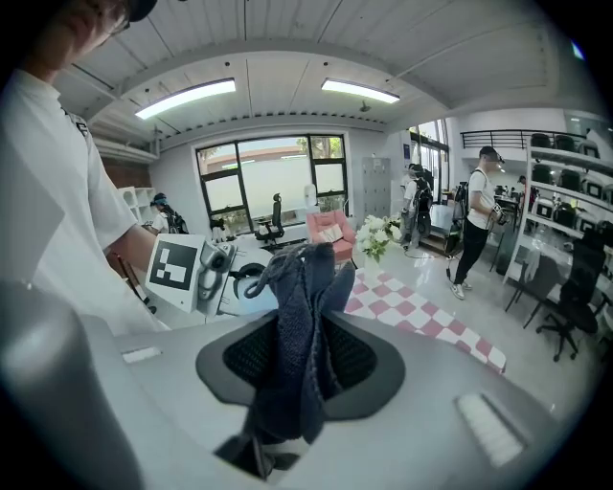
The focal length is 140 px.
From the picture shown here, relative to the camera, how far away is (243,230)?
129.73 inches

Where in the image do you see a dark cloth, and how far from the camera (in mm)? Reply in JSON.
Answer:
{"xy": [305, 307], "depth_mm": 92}

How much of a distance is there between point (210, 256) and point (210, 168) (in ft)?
11.887

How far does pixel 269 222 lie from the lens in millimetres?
2825

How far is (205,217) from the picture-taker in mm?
2787

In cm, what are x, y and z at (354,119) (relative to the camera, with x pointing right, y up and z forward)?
(124.6, 295.7, 280.6)

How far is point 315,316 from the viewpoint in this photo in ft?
0.308

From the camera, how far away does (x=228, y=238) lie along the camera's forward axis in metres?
2.989

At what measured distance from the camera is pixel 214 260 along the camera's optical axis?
0.504 feet

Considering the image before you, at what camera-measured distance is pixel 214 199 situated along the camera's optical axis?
293.1 cm

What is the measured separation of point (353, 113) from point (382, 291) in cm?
378.5

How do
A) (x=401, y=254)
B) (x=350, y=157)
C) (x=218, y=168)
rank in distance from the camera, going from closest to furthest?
(x=401, y=254) < (x=218, y=168) < (x=350, y=157)

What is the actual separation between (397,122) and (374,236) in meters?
4.134

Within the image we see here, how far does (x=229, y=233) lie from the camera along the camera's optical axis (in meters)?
3.162

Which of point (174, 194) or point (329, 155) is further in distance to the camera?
point (329, 155)

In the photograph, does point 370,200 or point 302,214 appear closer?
point 370,200

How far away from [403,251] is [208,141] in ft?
14.670

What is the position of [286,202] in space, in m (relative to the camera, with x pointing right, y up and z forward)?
(-0.401, 0.912, 3.384)
